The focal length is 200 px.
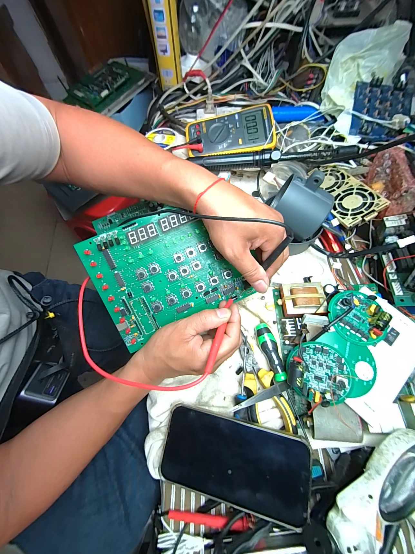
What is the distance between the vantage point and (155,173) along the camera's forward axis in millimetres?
221

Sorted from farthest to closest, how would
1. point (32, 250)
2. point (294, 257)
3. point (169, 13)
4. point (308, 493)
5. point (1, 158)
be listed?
1. point (32, 250)
2. point (169, 13)
3. point (294, 257)
4. point (308, 493)
5. point (1, 158)

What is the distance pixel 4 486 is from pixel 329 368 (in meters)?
0.395

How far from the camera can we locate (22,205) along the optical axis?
122.2cm

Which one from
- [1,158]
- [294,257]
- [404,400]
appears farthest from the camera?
[294,257]

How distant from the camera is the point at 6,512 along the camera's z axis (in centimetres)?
21.6

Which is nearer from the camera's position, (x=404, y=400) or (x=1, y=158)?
(x=1, y=158)

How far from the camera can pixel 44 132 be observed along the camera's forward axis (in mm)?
214

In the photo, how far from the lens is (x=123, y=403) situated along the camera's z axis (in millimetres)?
248

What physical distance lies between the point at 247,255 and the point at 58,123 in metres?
0.259

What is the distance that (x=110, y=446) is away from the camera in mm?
291

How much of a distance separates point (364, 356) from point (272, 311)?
125 millimetres

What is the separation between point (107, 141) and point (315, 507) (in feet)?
1.611

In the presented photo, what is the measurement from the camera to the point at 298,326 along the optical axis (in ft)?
0.946

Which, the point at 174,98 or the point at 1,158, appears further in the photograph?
the point at 174,98

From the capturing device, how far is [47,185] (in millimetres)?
576

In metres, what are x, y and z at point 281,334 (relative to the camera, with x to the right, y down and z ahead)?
(0.112, 0.088, 0.305)

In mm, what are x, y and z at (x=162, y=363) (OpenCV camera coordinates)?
(-53, 103, 238)

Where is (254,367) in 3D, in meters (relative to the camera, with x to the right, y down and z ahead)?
(0.065, 0.126, 0.280)

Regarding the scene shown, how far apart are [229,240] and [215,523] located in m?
0.320

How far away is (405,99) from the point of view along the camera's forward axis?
0.380 m

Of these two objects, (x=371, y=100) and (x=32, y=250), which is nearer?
(x=371, y=100)

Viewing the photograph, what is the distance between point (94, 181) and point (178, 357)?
241 mm
